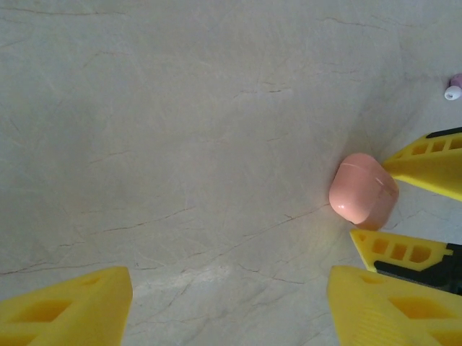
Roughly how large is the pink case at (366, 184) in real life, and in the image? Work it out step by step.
Real span ≈ 4.3 cm
Edge pixels: (349, 220), (378, 163)
Apparent span = sqrt((378 - 349)^2 + (220 - 163)^2) = 64 px
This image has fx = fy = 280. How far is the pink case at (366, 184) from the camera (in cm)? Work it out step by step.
Distance from the camera = focal length * real span / apparent span = 280 * 4.3 / 64 = 18.8 cm
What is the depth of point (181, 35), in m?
0.130
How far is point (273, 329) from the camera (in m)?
0.187
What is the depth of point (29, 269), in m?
0.112
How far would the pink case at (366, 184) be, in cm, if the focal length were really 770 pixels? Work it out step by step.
Distance from the camera = focal length * real span / apparent span = 770 * 4.3 / 64 = 51.7 cm
